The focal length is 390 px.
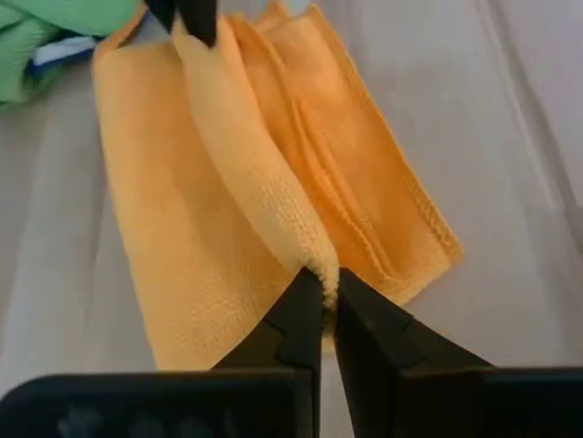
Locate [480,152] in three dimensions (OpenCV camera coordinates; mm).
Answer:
(70, -25, 145)

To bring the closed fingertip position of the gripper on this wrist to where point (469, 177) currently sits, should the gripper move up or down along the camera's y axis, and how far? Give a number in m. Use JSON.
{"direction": "up", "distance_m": 0.034}

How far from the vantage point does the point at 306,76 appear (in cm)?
17.0

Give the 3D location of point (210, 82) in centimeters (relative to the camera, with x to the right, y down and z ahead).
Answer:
(-3.1, -5.3, 15.3)

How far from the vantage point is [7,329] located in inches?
7.12

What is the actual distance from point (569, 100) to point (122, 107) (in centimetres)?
17.6

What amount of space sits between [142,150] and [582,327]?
168mm

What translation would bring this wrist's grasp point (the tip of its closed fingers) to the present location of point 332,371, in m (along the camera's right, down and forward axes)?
(0.001, 0.034, 0.026)

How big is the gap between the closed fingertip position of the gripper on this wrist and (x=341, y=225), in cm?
3.7

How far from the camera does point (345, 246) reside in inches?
5.52

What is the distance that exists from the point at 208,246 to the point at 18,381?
10.7 centimetres

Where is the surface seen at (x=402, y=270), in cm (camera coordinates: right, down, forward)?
(3.8, 1.8, 13.5)

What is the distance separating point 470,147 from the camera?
0.15 m

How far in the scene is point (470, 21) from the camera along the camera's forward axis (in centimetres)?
16.5

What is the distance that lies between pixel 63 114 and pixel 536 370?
247 mm

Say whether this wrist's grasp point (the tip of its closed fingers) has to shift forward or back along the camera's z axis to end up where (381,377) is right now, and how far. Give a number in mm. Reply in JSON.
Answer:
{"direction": "back", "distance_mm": 44}

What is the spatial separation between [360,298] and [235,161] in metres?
0.07

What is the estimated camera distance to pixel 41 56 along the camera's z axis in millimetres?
210

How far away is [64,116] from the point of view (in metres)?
0.22

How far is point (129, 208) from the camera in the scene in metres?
0.15

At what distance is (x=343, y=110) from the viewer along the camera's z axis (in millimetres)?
163

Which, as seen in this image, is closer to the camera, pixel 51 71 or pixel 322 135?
pixel 322 135

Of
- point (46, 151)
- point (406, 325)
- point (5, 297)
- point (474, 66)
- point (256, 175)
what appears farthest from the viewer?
point (46, 151)

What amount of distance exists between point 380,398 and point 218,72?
0.13 metres

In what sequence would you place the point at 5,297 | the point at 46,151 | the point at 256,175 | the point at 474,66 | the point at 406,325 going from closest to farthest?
1. the point at 406,325
2. the point at 256,175
3. the point at 474,66
4. the point at 5,297
5. the point at 46,151

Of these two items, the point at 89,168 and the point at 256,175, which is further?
the point at 89,168

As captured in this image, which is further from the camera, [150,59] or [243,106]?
[150,59]
